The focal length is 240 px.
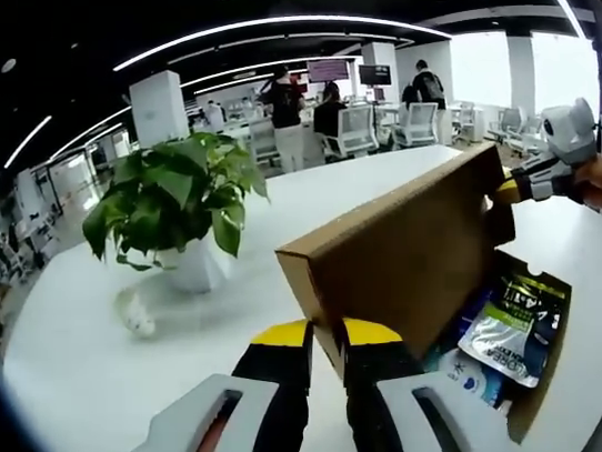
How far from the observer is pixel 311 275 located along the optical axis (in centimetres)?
10.3

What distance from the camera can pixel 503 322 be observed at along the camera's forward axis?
18.7 centimetres

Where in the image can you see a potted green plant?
(176, 202)

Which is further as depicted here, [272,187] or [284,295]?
[272,187]

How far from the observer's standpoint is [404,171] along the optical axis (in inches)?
31.68

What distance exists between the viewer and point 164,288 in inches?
18.56

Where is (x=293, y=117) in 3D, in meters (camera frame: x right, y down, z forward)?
(-0.111, -1.299, 2.609)

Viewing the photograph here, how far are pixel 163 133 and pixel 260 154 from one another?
305.6cm

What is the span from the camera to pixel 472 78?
11.163ft

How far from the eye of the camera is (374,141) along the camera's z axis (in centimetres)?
267.7

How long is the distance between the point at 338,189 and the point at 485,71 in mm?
5426

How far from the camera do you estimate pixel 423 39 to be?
4.085 metres

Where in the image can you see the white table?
[64, 385]

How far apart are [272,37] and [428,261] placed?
18.815ft

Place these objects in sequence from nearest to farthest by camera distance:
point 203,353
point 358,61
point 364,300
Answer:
point 364,300 → point 203,353 → point 358,61

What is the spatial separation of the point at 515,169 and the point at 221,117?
583.0 cm

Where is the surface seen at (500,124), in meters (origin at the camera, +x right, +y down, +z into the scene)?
(3.694, -1.900, 2.907)

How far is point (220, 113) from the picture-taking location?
197.41 inches

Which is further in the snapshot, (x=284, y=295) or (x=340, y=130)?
(x=340, y=130)
